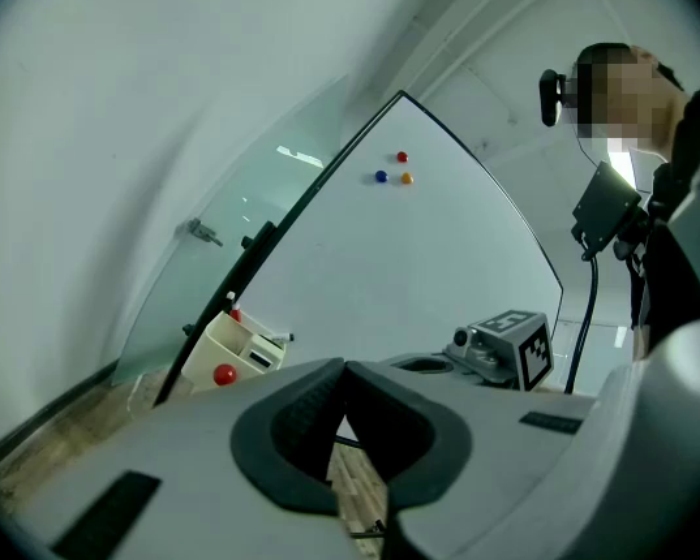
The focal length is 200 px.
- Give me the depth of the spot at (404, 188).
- 0.429 m.
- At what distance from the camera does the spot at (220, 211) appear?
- 0.863 m.
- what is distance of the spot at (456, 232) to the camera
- 0.473 m.
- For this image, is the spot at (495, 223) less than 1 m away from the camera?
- Yes.
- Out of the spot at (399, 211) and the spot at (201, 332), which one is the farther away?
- The spot at (399, 211).
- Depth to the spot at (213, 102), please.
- 0.395 m.
